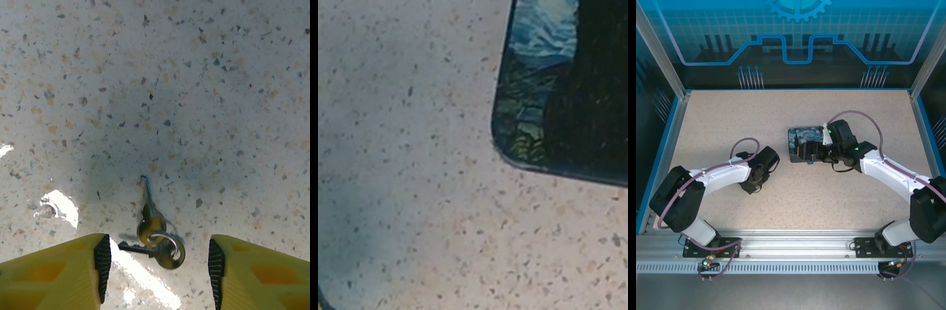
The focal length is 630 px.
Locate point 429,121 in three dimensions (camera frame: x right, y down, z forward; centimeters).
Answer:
(-2.1, -1.6, 31.0)

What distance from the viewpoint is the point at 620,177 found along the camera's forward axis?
159 mm

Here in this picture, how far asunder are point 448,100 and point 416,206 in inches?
2.11

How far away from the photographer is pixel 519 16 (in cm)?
18.7

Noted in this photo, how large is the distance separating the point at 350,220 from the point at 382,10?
4.46 inches

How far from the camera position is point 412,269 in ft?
0.997

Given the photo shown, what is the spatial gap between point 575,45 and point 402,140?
0.162 meters

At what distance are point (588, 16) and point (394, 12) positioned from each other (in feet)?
0.606

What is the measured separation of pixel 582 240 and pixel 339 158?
6.23 inches

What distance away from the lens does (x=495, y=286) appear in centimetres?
27.0

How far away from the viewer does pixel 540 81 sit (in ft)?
0.587

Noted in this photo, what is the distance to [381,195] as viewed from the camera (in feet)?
1.066

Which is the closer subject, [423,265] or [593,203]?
[593,203]

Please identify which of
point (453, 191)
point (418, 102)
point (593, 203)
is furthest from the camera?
point (418, 102)

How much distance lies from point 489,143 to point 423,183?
4.3 cm

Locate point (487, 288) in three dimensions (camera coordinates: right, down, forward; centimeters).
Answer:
(0.7, 5.8, 27.4)

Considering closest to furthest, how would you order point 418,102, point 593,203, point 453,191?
point 593,203
point 453,191
point 418,102

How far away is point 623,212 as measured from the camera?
0.778 ft

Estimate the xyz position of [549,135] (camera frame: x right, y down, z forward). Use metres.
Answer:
(0.022, -0.005, 0.174)

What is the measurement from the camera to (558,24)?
0.178m

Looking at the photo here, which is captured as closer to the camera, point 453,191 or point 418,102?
point 453,191

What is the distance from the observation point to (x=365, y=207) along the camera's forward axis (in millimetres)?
331
